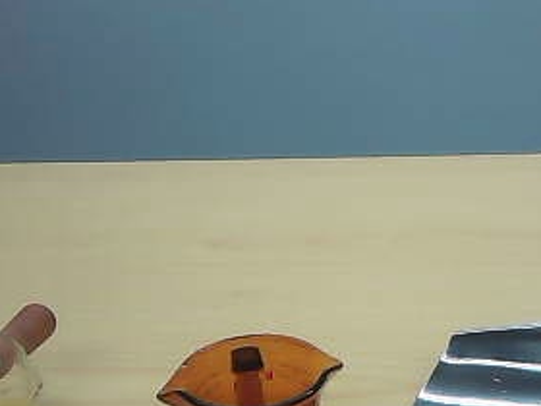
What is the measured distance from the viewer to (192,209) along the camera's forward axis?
0.68 meters

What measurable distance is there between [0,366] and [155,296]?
14.8 cm

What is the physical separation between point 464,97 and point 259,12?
44.7 centimetres

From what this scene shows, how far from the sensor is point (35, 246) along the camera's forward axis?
2.095 ft

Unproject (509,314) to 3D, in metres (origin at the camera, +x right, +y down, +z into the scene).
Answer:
(0.137, 0.064, 0.492)

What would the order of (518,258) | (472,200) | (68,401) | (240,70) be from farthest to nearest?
(240,70) > (472,200) > (518,258) > (68,401)

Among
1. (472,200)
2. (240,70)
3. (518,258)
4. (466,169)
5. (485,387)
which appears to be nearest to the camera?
(485,387)

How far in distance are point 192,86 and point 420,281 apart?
134.4cm

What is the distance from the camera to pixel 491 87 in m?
1.80

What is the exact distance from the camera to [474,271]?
0.55 m

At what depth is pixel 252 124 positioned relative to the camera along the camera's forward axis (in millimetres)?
1851

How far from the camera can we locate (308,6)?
1754 mm

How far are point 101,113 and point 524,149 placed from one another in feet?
2.90

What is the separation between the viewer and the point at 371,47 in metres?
1.78

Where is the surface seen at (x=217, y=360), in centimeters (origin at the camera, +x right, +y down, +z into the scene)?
(-2.1, 6.3, 35.5)

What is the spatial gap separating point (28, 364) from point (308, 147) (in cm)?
147.1

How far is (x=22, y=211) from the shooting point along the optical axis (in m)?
0.70

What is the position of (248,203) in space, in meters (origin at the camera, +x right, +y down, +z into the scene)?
(-0.017, 0.001, 0.689)

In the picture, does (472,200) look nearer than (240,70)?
Yes

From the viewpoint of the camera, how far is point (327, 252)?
23.29 inches

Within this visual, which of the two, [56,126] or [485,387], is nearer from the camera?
[485,387]

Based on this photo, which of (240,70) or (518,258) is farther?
(240,70)

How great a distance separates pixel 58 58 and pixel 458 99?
2.639ft
